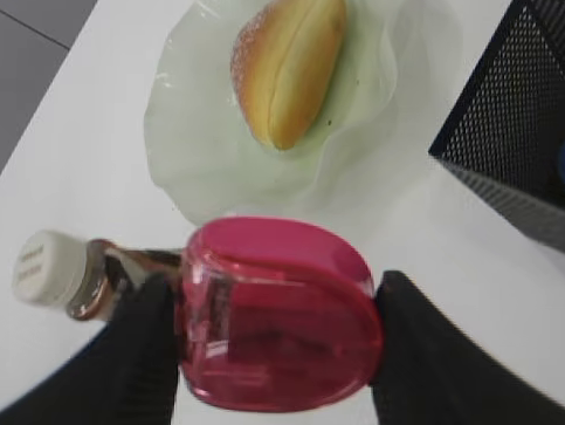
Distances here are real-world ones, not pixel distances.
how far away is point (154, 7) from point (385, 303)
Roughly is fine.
about 57 centimetres
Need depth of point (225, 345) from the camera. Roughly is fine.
about 11 centimetres
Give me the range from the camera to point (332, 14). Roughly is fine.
about 38 centimetres
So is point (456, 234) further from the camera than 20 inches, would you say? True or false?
false
